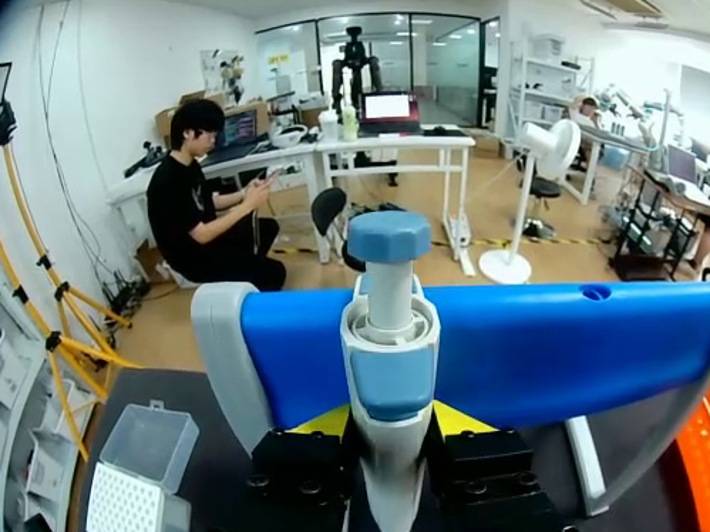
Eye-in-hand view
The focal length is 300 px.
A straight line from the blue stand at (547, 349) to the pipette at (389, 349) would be 68 mm long.
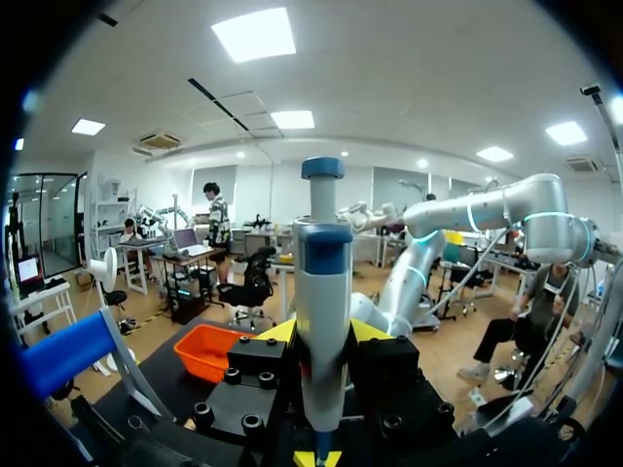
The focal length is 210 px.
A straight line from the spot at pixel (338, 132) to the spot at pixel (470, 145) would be 2453 mm long.
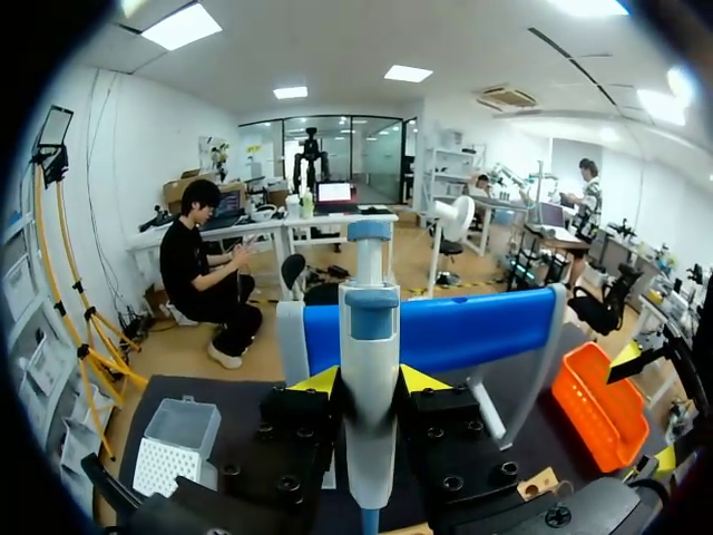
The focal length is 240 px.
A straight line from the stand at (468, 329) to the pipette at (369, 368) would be 144 mm long.
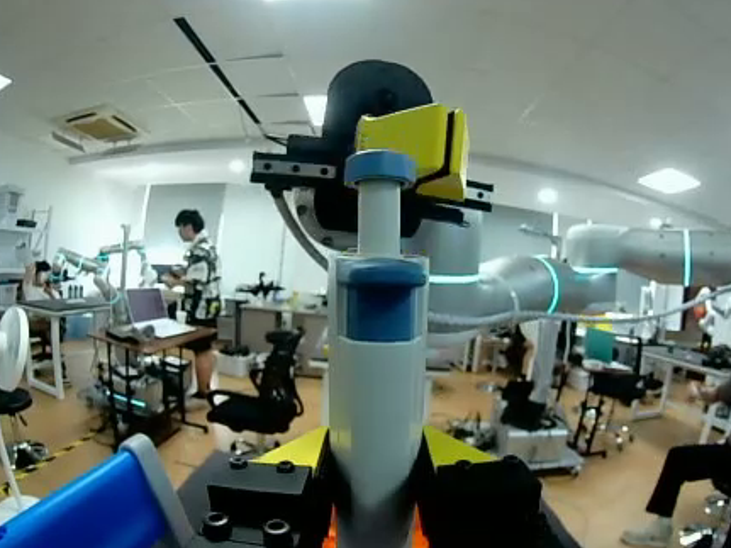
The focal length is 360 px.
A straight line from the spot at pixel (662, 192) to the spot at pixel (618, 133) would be 2087 mm long.
